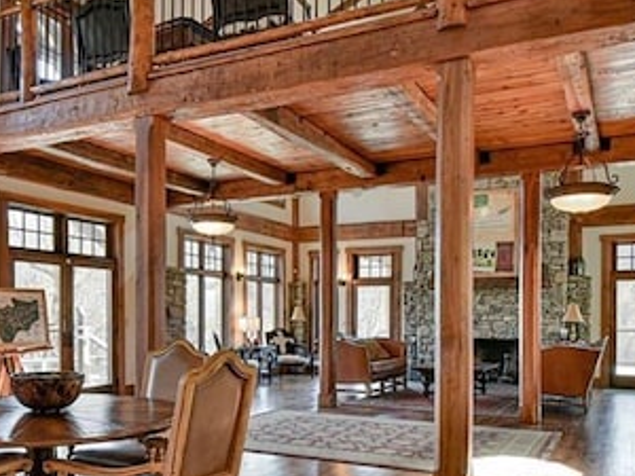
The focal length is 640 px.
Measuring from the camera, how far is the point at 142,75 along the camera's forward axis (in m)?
5.25

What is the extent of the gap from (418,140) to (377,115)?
1.03m

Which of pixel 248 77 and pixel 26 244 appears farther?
pixel 26 244

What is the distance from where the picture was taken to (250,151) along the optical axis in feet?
24.0

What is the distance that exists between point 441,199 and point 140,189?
97.5 inches

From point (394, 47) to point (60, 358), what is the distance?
5966mm

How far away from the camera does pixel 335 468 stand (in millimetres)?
4855

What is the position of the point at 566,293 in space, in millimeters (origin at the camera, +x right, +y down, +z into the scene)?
(4221, 979, 11042)

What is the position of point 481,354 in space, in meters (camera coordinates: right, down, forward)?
(2.77, 2.00, 10.81)

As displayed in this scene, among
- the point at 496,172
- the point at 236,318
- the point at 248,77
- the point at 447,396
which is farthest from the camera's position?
the point at 236,318

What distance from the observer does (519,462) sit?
517 cm

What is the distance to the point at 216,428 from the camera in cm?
251

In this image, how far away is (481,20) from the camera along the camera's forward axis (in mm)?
4126

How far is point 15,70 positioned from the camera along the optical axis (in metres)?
7.26

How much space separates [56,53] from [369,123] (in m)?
4.17

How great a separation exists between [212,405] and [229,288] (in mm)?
9836

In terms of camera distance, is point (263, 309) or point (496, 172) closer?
point (496, 172)

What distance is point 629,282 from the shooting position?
436 inches

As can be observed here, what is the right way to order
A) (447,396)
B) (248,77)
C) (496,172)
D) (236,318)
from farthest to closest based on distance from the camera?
1. (236,318)
2. (496,172)
3. (248,77)
4. (447,396)

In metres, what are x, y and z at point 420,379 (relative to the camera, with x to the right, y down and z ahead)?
(1.75, 2.45, 10.81)

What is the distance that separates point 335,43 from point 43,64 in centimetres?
483

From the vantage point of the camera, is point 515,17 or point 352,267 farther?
point 352,267

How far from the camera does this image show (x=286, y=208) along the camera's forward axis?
14.0 m
